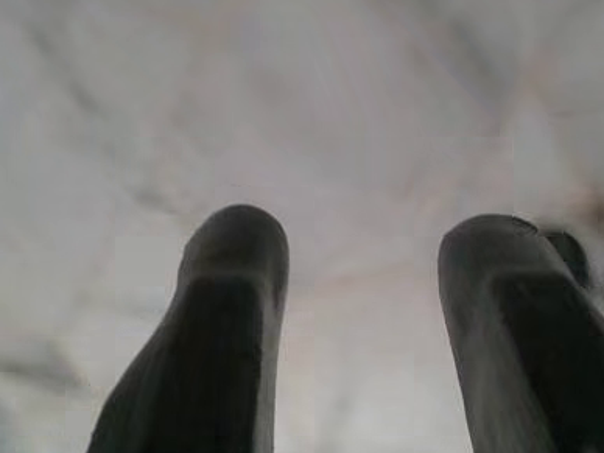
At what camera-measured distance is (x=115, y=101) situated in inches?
26.56

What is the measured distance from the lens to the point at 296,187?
638mm

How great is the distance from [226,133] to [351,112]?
12.9 centimetres

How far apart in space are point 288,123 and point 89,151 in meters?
0.224

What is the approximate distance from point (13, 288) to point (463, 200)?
1.688 ft

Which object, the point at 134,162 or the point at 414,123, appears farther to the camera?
the point at 134,162

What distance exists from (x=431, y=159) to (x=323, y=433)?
0.299 meters

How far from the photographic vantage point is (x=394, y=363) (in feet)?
2.080

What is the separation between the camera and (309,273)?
643mm

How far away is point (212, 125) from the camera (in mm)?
649

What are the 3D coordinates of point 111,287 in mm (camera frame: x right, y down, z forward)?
(-206, 66, 691)

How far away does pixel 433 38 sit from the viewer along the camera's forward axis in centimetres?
59.9

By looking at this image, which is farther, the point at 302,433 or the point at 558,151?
the point at 302,433

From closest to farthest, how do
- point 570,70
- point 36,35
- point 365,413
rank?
1. point 570,70
2. point 365,413
3. point 36,35

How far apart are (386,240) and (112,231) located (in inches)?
11.52

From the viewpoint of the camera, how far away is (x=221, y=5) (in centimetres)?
63.7

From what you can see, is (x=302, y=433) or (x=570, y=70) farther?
(x=302, y=433)

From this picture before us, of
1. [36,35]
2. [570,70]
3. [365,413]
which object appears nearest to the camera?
[570,70]

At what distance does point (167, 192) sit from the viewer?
2.182ft

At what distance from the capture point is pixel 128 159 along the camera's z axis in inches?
26.54

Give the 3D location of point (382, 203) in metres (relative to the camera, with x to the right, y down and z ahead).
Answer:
(0.078, -0.023, 0.623)

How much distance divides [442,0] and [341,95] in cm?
13.1

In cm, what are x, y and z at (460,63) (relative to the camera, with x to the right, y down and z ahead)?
(15.0, -15.5, 59.7)
